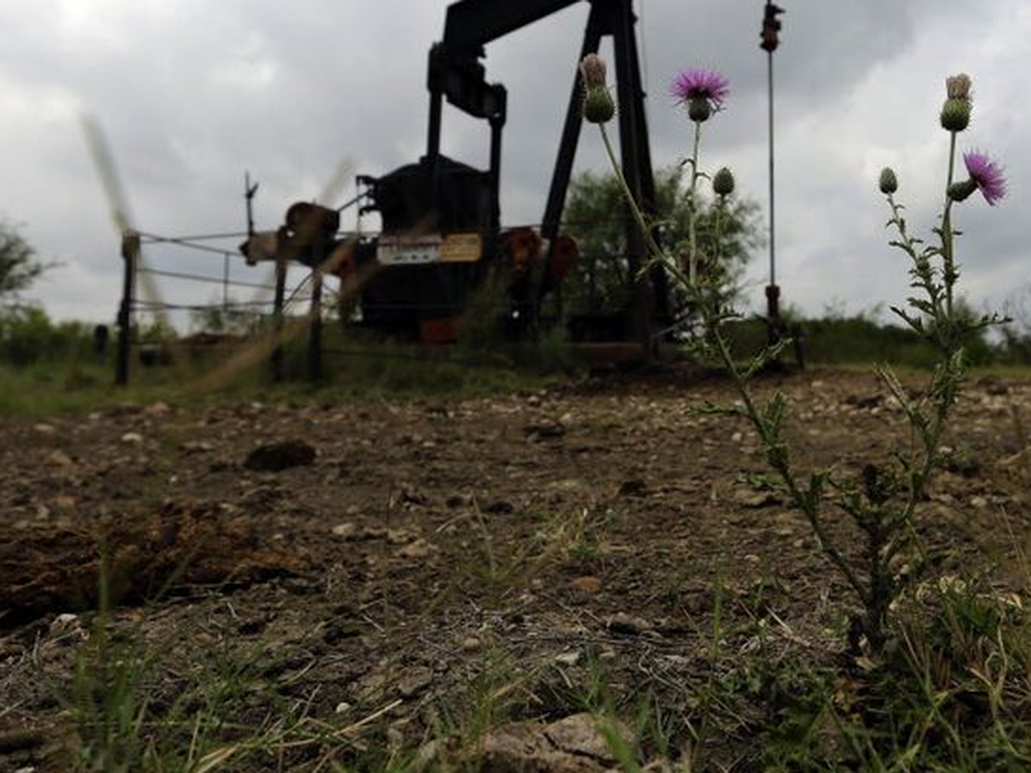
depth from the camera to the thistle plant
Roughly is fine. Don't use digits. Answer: Sixty-seven centimetres.
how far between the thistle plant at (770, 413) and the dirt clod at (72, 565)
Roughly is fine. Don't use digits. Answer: Fifty-four centimetres.
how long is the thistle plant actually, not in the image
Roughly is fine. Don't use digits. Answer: Thirty-five centimetres.
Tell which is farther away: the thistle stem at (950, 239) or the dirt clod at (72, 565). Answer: The dirt clod.
